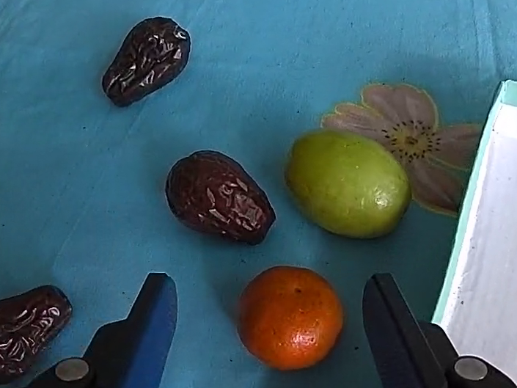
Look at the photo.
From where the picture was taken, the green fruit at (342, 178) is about 160 mm away.
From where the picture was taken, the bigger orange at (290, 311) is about 136 mm away.
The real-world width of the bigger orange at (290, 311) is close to 34 mm.
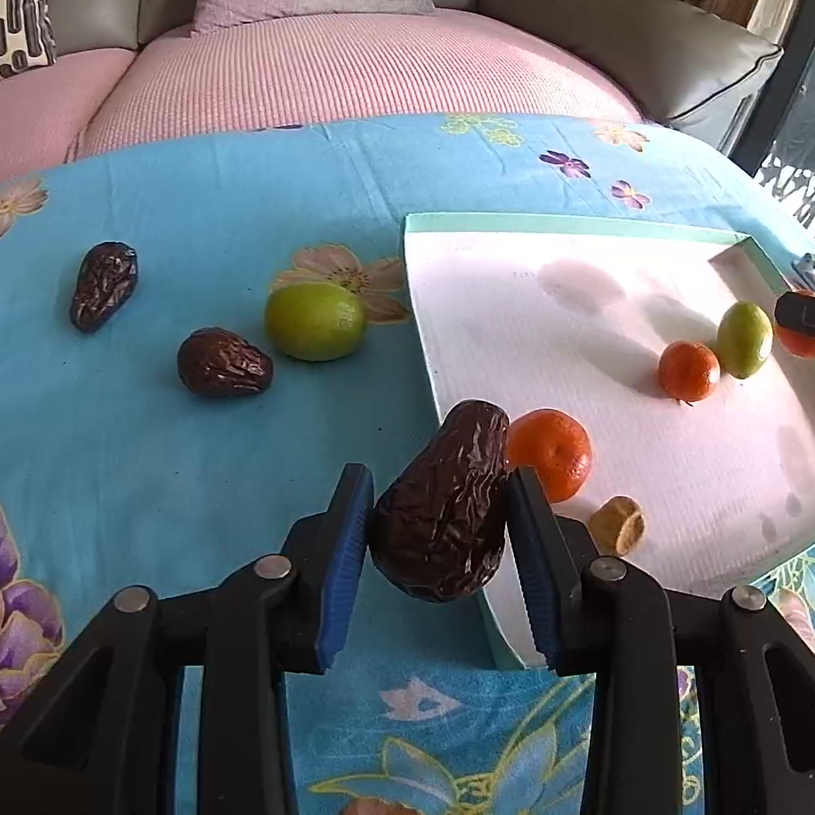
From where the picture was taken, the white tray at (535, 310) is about 271 mm away.
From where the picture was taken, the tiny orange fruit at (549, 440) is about 183 mm away.
